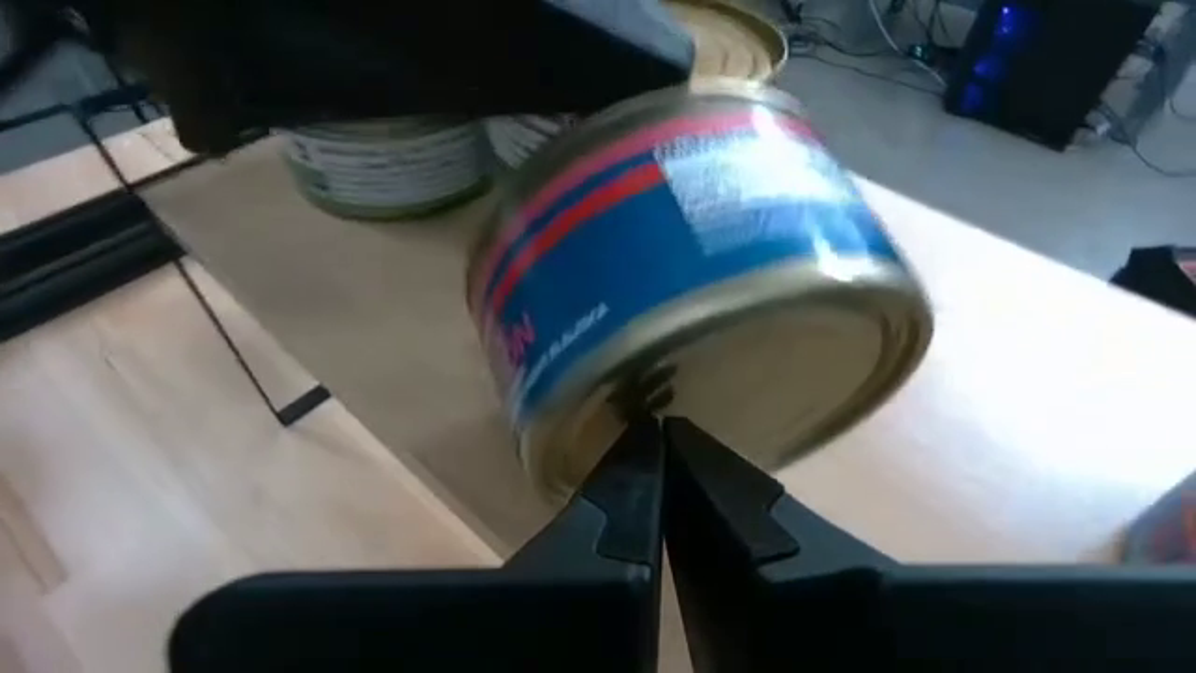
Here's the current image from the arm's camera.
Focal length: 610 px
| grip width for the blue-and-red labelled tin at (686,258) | 6.9 cm |
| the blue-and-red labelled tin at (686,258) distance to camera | 9.0 cm |
